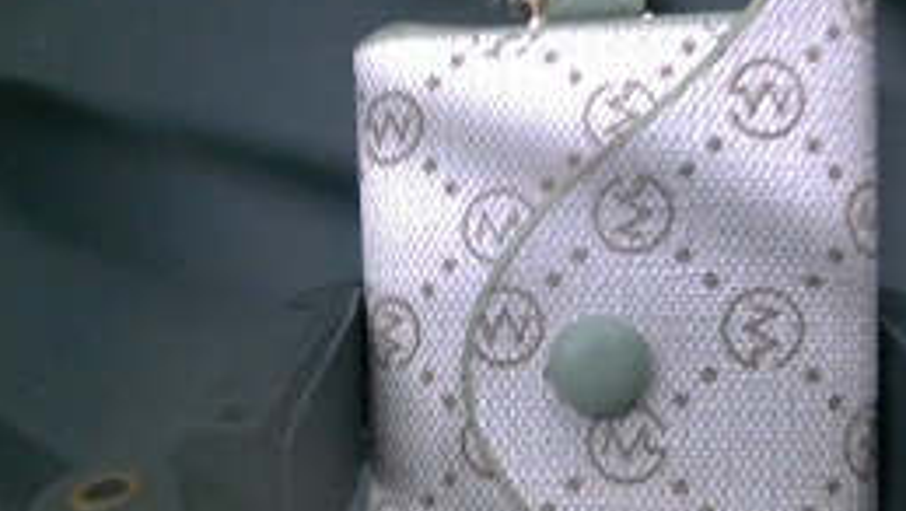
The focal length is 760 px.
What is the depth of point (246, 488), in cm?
6.6
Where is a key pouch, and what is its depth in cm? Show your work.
Location: (620, 166)
Edge pixels: (371, 333), (871, 327)
Size in the image = sqrt((871 - 371)^2 + (333 - 327)^2) = 500 px
Actual size ≈ 5.4 cm
Distance = focal length * actual size / size in the image = 760 * 5.4 / 500 = 8.2 cm
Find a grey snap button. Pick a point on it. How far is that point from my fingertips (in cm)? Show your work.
Where the fingertips would meet: at (594, 330), depth ≈ 11.2 cm
Grey snap button: at (599, 369), depth ≈ 7.8 cm
Ahead = object depth - fingertip depth = 7.8 - 11.2 = -3.4 cm
Right of the fingertips ≈ -0.2 cm
Down from the fingertips ≈ 0.2 cm
Distance = sqrt(ahead^2 + right^2 + down^2) = sqrt((-3.4)^2 + (-0.2)^2 + 0.2^2) = 3.4 cm
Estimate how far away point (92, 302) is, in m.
0.159
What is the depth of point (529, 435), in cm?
8.1
